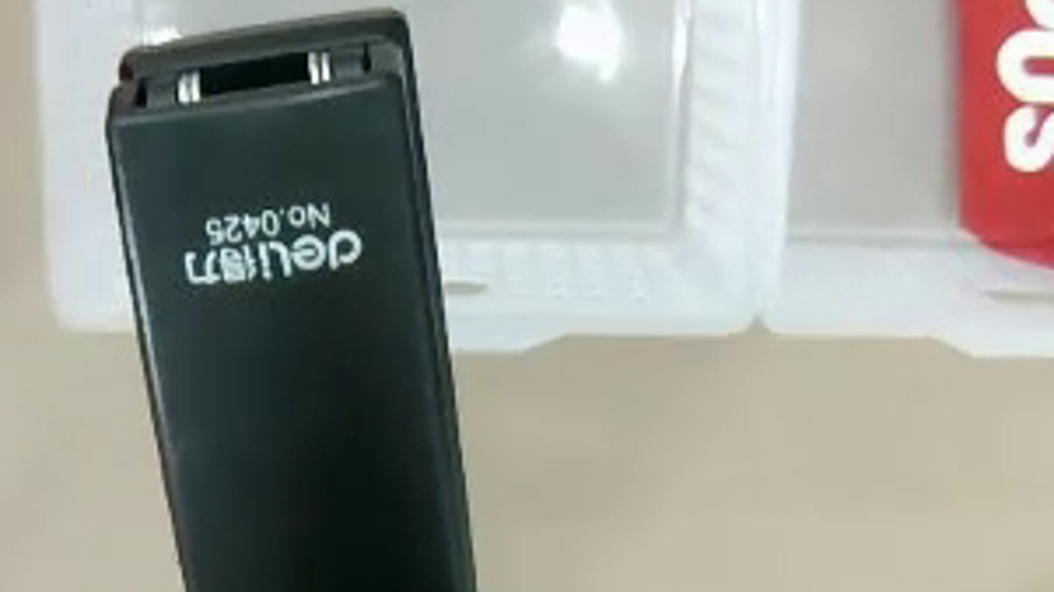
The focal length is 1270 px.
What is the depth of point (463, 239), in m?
0.430
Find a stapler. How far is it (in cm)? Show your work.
Location: (309, 537)
Opposite edges: (180, 562), (468, 526)
Apparent size = √((468 - 180)² + (562 - 526)²) = 290 px
True size ≈ 2.7 cm
Depth = focal length · true size / apparent size = 1270 · 2.7 / 290 = 11.8 cm
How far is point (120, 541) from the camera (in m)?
0.488
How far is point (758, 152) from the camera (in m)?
0.354
